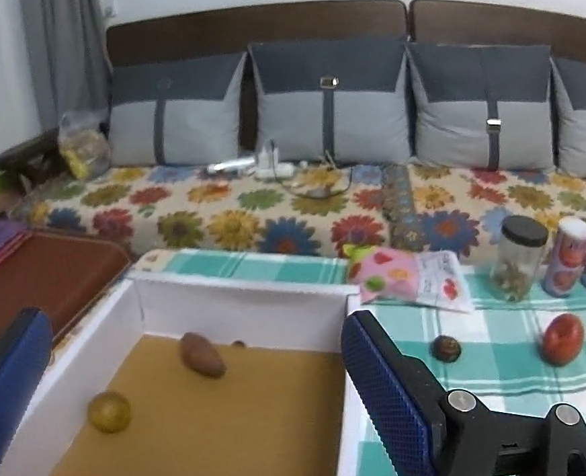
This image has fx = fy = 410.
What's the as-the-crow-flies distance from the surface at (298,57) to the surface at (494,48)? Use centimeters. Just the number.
73.0
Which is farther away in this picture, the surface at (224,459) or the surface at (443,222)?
surface at (443,222)
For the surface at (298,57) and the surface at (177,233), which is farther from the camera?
surface at (298,57)
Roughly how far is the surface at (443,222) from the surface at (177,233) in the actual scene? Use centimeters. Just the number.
70.5
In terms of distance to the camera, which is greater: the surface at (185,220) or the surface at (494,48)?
surface at (494,48)
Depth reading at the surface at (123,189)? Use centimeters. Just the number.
129.1
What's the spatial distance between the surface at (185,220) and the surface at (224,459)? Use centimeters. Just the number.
77.4
